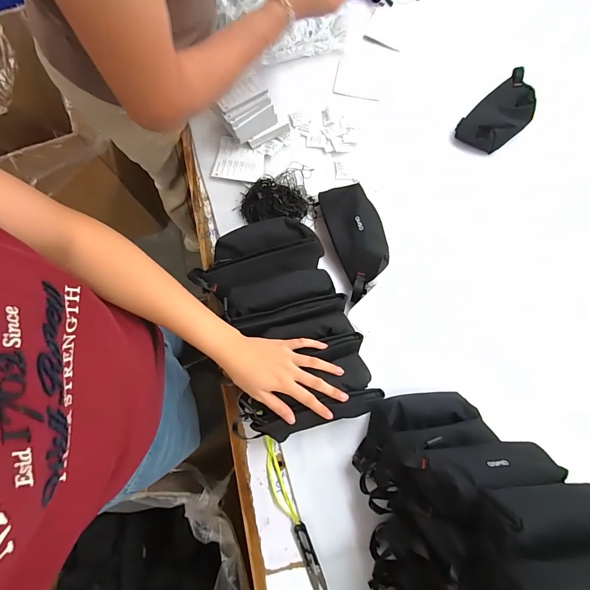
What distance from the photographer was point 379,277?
57.6 centimetres

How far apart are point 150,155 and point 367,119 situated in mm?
494

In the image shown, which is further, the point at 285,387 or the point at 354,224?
the point at 354,224

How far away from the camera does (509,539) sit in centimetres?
32.0

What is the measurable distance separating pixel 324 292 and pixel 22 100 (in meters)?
1.470

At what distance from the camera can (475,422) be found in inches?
18.82

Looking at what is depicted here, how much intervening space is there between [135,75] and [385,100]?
0.517 meters

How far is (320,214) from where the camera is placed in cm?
61.5

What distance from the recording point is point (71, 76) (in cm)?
52.9

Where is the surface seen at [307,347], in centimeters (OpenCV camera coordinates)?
(1.8, 7.5, 45.9)

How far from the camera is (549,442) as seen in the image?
539 millimetres

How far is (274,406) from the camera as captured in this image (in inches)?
16.90

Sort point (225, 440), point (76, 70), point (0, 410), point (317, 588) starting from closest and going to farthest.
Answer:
1. point (0, 410)
2. point (317, 588)
3. point (76, 70)
4. point (225, 440)

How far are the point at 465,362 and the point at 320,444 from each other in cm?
31.2

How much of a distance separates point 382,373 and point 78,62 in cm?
70.6

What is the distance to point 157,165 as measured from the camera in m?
0.765

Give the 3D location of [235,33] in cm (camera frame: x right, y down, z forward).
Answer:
(-8.3, -36.5, 44.6)

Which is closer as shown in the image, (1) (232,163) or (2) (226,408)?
(2) (226,408)

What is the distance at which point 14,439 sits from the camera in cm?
19.3

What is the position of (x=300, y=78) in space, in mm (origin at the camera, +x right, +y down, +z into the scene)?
(11, -469, 689)

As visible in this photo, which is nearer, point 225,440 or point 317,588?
point 317,588

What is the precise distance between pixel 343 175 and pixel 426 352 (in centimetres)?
37.8

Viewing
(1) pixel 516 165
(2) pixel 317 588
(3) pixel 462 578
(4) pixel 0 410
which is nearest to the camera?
(4) pixel 0 410
